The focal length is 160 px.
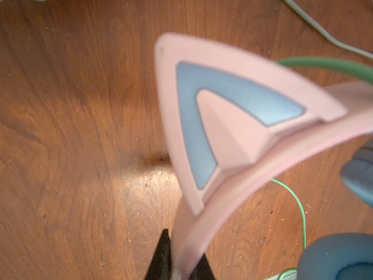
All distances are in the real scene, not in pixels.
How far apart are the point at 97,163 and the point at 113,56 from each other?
9.5 centimetres

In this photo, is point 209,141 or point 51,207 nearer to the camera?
point 209,141

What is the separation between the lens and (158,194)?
187mm

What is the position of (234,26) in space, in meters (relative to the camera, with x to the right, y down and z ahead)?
(0.046, -0.102, 0.156)

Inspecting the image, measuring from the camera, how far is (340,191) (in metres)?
0.32

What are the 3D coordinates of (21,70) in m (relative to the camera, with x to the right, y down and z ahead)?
(-0.126, -0.050, 0.115)

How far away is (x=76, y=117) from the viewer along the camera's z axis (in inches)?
5.34

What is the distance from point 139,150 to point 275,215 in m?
0.26

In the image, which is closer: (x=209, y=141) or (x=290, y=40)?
(x=209, y=141)

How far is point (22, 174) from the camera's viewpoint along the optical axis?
0.14 meters

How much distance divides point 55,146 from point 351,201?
1.717 ft

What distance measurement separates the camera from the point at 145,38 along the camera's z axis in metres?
0.14

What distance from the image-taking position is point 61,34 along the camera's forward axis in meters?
0.12

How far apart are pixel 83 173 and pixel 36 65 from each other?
0.09 meters

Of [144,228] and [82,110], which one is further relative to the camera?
[144,228]

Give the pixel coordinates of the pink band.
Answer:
(238, 184)

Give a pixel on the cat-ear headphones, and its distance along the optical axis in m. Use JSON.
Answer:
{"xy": [238, 150], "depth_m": 0.058}

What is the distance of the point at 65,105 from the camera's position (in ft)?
0.43

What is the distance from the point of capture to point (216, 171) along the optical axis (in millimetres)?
62
